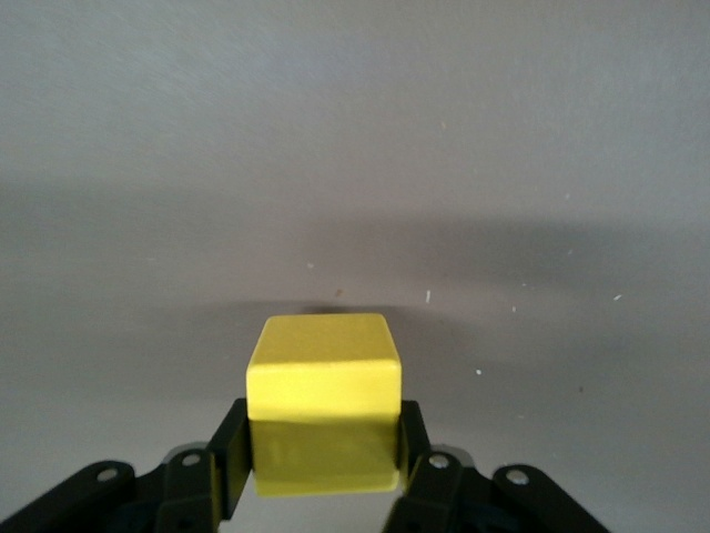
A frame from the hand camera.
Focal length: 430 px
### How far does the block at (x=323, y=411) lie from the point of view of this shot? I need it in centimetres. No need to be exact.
~14 cm

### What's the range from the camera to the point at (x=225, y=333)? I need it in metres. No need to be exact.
~0.21 m

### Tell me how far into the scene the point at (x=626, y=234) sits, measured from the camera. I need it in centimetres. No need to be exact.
~20 cm

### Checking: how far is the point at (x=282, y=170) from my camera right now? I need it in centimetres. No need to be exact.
~19 cm

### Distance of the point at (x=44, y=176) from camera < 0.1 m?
No

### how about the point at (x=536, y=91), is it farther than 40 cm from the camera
No

